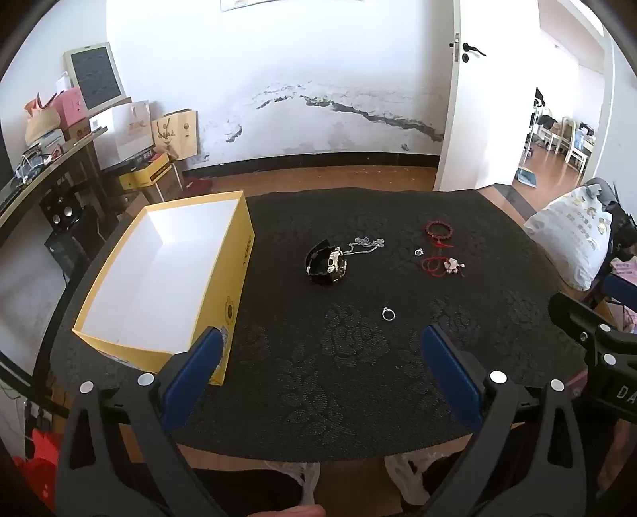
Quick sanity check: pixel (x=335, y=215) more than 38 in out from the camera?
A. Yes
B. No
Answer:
B
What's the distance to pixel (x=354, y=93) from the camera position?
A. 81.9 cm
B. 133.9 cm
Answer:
B
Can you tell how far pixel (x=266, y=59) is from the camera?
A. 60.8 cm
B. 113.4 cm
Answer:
B
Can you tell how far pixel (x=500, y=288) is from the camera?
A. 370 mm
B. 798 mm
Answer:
A
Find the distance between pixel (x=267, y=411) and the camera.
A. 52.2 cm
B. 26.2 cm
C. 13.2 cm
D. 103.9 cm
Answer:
B
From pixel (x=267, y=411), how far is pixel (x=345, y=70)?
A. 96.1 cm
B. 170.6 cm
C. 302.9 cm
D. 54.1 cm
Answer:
B
